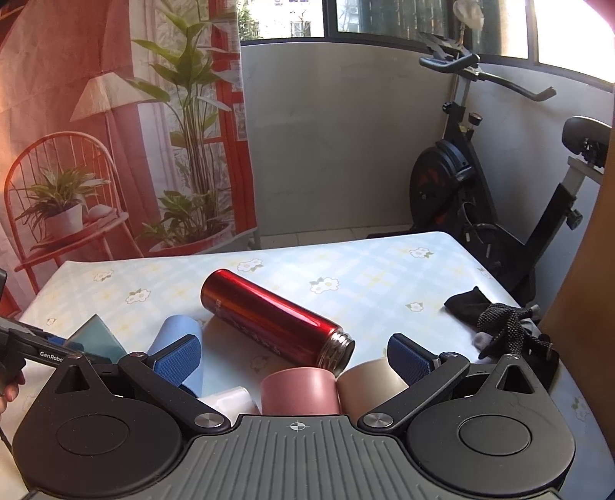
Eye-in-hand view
[INFO] closer one (the spot at (404, 359), the spot at (253, 326)): The spot at (404, 359)
[INFO] nearest pick (the spot at (83, 240), the spot at (411, 485)): The spot at (411, 485)
[INFO] the spot at (347, 178) distance from viewpoint: 135 cm
[INFO] the spot at (263, 462) range from camera: 4 cm
[INFO] true distance the spot at (411, 170) to the spot at (253, 326): 133 cm
[INFO] the spot at (411, 170) z distance from camera: 134 cm
[INFO] point-to-point distance the spot at (83, 240)–the spot at (347, 178): 118 cm
[INFO] est. distance the spot at (263, 462) to the spot at (411, 485): 3 cm
